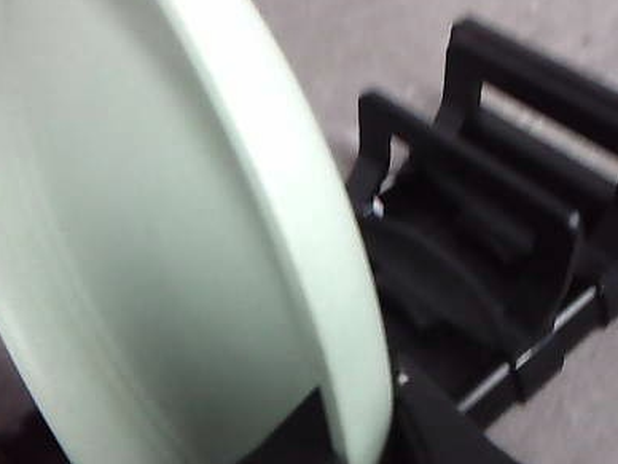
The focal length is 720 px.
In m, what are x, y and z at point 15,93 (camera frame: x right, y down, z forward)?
(-0.074, -0.035, 0.192)

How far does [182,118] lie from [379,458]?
0.266ft

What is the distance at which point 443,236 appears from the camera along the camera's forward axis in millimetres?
308

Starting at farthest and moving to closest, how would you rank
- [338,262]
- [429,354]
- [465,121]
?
1. [465,121]
2. [429,354]
3. [338,262]

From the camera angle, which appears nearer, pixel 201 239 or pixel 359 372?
pixel 359 372

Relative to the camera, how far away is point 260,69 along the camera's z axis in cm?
8.9

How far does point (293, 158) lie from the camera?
0.290 feet

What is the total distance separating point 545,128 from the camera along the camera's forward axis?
1.119ft

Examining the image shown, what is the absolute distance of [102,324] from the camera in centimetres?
20.7

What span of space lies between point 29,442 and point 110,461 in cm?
7.3

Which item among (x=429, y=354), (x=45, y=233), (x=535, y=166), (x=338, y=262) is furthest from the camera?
(x=535, y=166)

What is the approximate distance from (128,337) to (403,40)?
30.0 centimetres

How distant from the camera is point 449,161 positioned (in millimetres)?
263

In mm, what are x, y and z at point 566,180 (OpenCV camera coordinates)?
(105, -21, 287)

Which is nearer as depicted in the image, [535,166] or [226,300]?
[226,300]

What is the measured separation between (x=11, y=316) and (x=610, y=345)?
21.5cm

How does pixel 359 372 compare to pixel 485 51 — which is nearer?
pixel 359 372

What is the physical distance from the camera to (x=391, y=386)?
10.5cm

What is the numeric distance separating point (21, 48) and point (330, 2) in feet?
1.072

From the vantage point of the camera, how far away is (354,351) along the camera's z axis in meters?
0.094

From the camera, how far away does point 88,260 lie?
0.202m

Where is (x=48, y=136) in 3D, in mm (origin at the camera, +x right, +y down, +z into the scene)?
(-65, -24, 191)

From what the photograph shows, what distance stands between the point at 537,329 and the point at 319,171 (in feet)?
0.621
